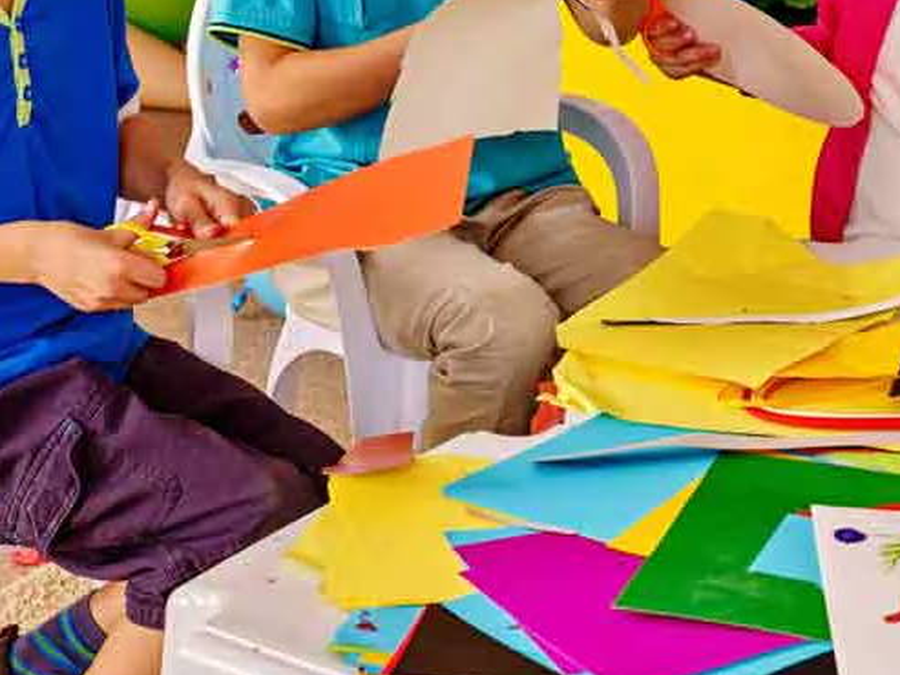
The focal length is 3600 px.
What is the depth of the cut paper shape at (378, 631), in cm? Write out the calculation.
Edges: (334, 650), (423, 608)
Real span ~ 5.6 cm
Span in the image = sqrt((423 - 334)**2 + (650 - 608)**2) = 98 px
Depth = focal length * real span / span in the image = 3600 * 5.6 / 98 = 205.7 cm
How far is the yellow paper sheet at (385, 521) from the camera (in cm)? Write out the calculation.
Edges: (305, 526), (499, 525)
Real span ~ 11.8 cm
Span in the image = sqrt((499 - 305)**2 + (526 - 525)**2) = 194 px
Depth = focal length * real span / span in the image = 3600 * 11.8 / 194 = 219.0 cm
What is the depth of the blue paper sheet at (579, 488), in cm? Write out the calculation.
Edges: (447, 490), (712, 456)
Real span ~ 17.2 cm
Span in the image = sqrt((712 - 447)**2 + (490 - 456)**2) = 267 px
Depth = focal length * real span / span in the image = 3600 * 17.2 / 267 = 231.9 cm
